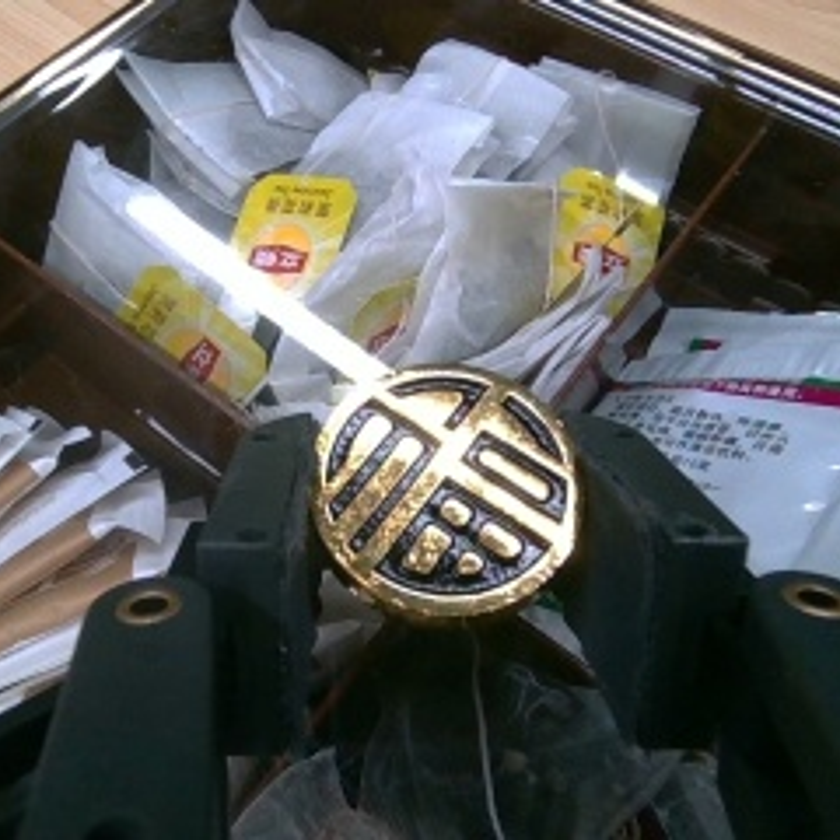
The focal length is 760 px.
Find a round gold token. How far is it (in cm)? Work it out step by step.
Position in the image: (446, 470)
Endpoints: (446, 369), (446, 621)
Apparent size = 621 − 369 = 252 px
Real size ≈ 3.1 cm
Depth = focal length × real size / apparent size = 760 × 3.1 / 252 = 9.3 cm
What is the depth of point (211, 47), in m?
0.185
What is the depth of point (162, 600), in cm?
6.8
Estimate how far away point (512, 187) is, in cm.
14.8
